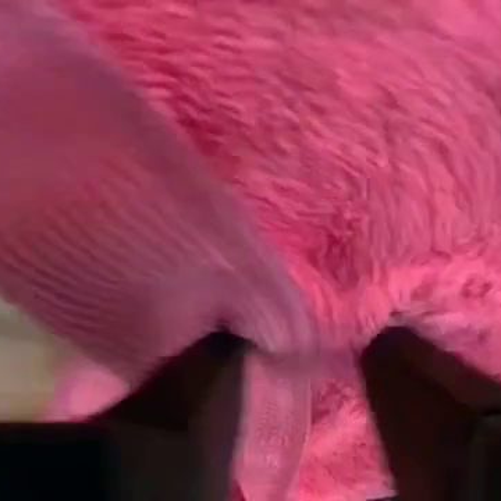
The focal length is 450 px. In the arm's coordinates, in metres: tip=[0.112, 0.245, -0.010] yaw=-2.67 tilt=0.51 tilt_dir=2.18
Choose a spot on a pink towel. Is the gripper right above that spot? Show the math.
Pink towel: pixel (288, 397)
Going straight down, the gripper lands at: (303, 329)
Offset right in the image ≈ -0.004 m
Offset up in the image ≈ -0.017 m
Image right, in the arm's axes = (cos(yaw), sin(yaw)) = (cos(-2.67), sin(-2.67)) = (-0.891, -0.454)
Image up, in the arm's axes = (-sin(yaw), cos(yaw)) = (0.454, -0.891)
Move = offset right × image right + offset up × image up = -0.004 × (-0.891, -0.454) + (-0.017) × (0.454, -0.891) = (-0.004, 0.017) m
Target = tip + move = (0.112, 0.245) + (-0.004, 0.017) = (0.108, 0.262) m
Length of the move = √((-0.004)² + 0.017²) = 0.017 m
Lined up (within 0.02 m)? 0.017 < 0.02, so yes
